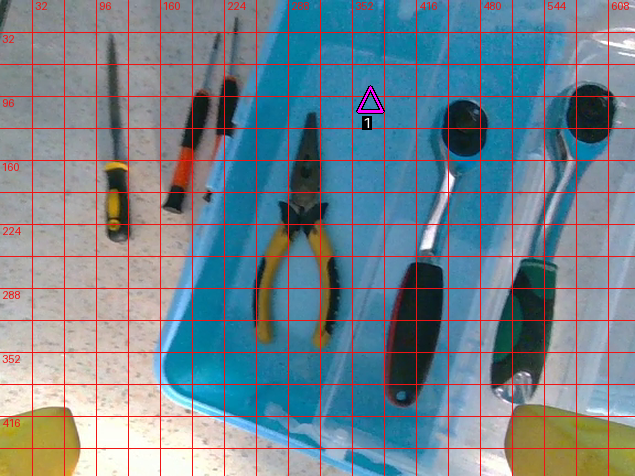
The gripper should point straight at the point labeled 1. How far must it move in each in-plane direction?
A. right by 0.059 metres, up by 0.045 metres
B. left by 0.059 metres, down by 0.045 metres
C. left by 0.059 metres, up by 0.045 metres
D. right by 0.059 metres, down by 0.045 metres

A

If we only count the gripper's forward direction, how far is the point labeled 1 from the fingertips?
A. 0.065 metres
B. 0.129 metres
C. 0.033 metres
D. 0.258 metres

D

